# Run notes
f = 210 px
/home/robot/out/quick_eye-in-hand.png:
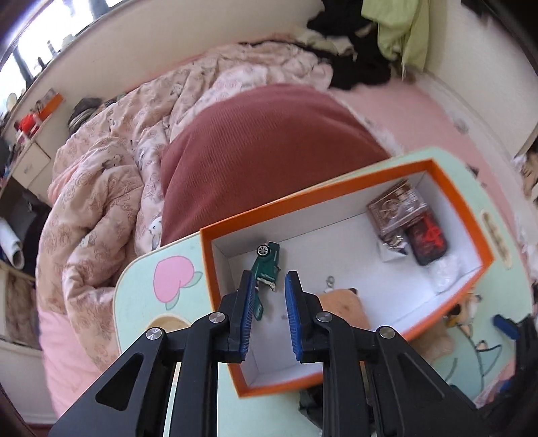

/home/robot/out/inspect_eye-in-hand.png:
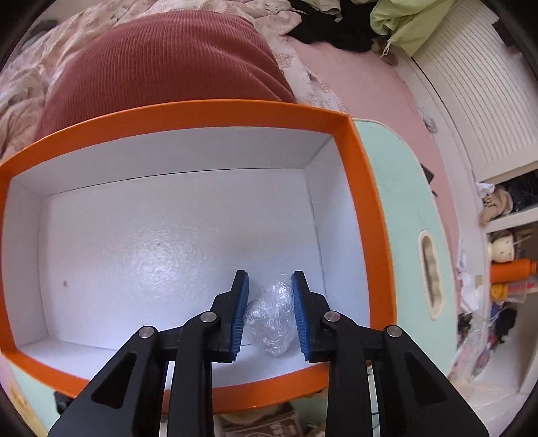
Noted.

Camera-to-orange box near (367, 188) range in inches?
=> 3.7 inches.
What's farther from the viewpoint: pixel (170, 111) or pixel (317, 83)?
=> Pixel (317, 83).
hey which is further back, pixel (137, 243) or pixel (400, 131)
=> Pixel (400, 131).
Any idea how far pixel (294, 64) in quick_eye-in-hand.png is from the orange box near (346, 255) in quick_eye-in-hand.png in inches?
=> 29.4 inches.
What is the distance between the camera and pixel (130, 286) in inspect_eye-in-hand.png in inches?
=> 4.2 inches.
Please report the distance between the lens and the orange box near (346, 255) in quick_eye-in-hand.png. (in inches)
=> 7.6 inches.
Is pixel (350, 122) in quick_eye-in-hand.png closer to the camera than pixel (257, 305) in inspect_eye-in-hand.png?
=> No.
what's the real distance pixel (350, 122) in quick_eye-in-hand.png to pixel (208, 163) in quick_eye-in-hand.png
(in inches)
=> 8.1 inches.
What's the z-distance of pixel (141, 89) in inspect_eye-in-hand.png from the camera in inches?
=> 4.5 inches.
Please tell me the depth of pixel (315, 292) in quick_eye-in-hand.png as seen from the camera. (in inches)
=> 7.1 inches.
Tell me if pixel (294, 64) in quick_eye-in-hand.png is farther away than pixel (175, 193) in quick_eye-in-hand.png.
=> Yes.
